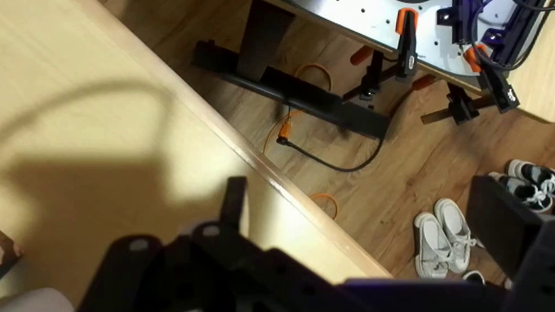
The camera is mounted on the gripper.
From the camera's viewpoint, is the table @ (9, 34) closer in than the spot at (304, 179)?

yes

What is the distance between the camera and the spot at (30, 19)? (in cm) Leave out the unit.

53.1

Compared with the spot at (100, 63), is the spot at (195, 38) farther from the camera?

yes

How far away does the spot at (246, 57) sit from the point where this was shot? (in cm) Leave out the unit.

102.9

